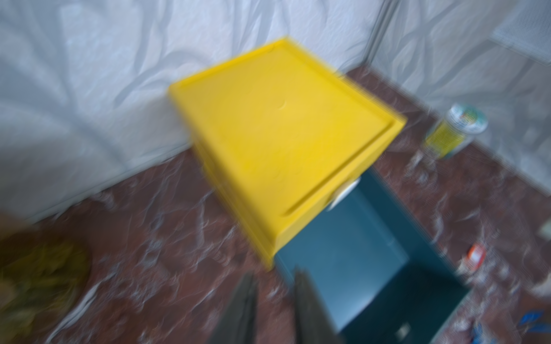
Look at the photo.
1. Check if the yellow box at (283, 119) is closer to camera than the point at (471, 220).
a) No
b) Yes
b)
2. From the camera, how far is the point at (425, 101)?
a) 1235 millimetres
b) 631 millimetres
b)
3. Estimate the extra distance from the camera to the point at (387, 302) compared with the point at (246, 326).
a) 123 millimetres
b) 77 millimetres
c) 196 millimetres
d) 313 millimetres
c)
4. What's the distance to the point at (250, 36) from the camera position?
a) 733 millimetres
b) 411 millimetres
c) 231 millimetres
b)
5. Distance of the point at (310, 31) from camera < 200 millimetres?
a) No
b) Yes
a)
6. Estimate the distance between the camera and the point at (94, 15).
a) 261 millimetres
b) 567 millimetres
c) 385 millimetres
a)
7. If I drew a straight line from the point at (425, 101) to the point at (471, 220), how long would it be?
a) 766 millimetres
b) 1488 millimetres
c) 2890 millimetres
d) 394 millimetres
d)
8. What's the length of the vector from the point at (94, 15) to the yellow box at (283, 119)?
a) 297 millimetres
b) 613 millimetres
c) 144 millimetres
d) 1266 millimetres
a)
